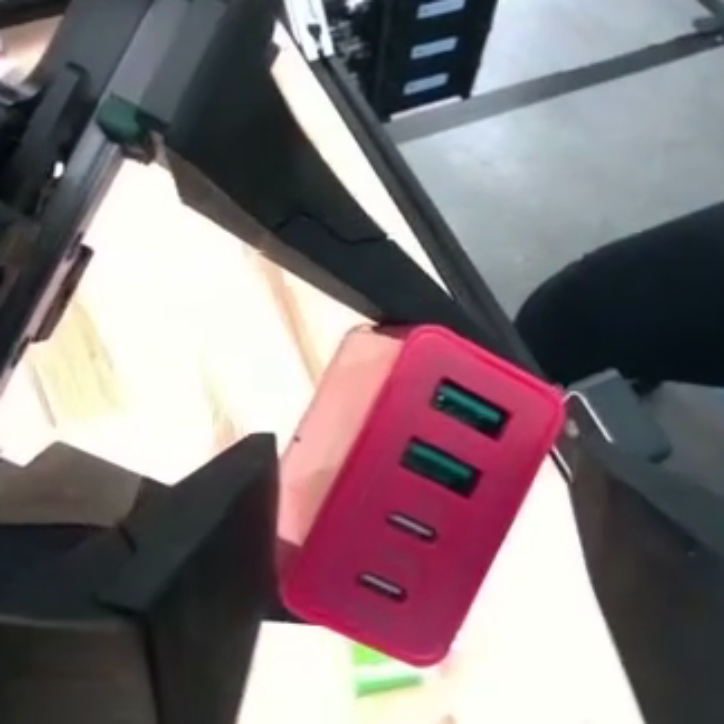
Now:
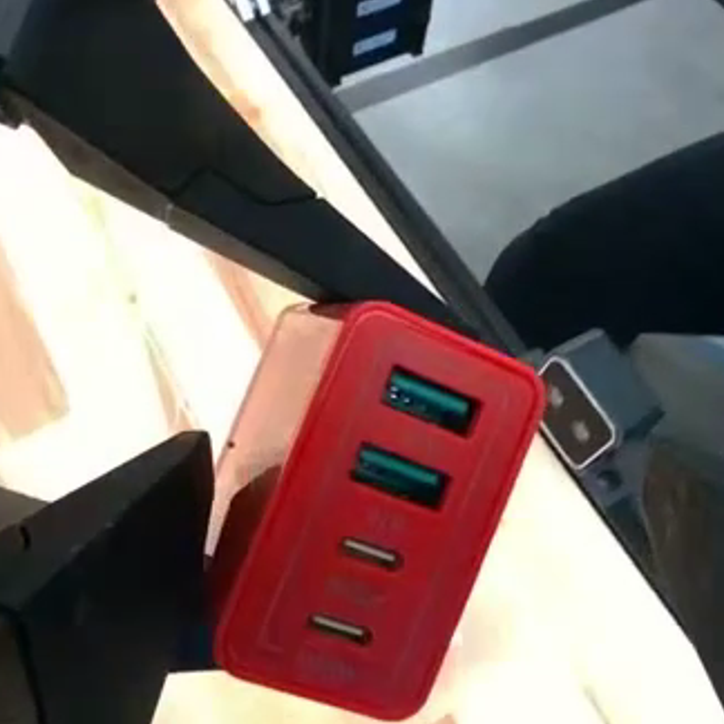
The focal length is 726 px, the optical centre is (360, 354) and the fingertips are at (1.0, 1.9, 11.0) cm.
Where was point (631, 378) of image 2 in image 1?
[643, 418]
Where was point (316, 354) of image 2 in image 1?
[378, 365]
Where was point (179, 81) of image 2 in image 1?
[286, 140]
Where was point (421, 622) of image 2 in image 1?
[448, 587]
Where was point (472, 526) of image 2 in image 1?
[496, 513]
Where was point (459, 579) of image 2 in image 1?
[481, 555]
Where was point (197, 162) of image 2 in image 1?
[295, 204]
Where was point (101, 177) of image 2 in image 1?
[218, 212]
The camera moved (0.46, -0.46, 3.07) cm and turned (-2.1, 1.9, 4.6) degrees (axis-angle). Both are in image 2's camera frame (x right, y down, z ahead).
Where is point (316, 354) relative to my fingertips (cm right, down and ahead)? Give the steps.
In image 1: (378, 365)
Lens distortion: small
Without the rotation = (378, 365) rotated by (2.1, -1.9, -4.6) degrees = (354, 338)
Disparity in x = 354 − 316 = 38 px
Pixels from centre = 354 − 360 = -6 px
Depth = (focal length × move right − pixels from centre × move ahead) ÷ disparity = (726 × 0.46 − (-6) × 3.07) ÷ 38 = (333.96 − (-18.42)) ÷ 38 = 352.38 ÷ 38 = 9.3 cm
Right of the camera = (x − centre x) × depth ÷ focal length = (316 − 360) × 9.3 ÷ 726 = -0.6 cm
Down from the camera = (y − centre y) × depth ÷ focal length = (354 − 354) × 9.3 ÷ 726 = 0.0 cm
Offset = (right, down, depth) − fingertips = (-0.6, 0.0, 9.3) − (1.0, 1.9, 11.0) = (-1.6, -1.9, -1.7) cm
Would the fingertips close on that exact spot? no
